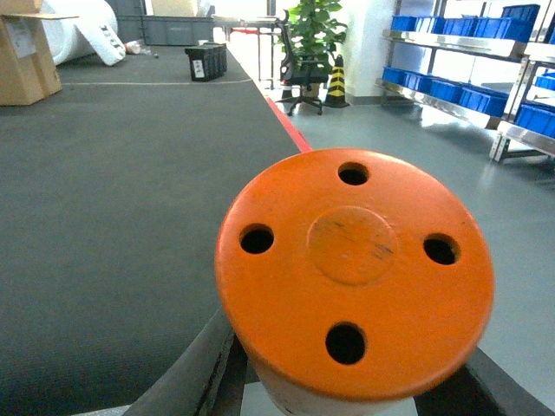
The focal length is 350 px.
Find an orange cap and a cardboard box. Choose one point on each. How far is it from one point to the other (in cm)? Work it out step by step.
Orange cap: at (355, 270), depth ≈ 6.7 cm
Cardboard box: at (29, 78), depth ≈ 109.6 cm
Gap in the image plane ≈ 93.1 cm
Depth gap = 109.6 − 6.7 = 102.9 cm
Straight-line distance = √(gap in the image plane² + depth gap²) = √(93.1² + 102.9²) = 138.8 cm
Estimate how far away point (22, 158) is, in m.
0.742
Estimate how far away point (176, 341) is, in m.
0.353
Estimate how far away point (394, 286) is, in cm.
6.6
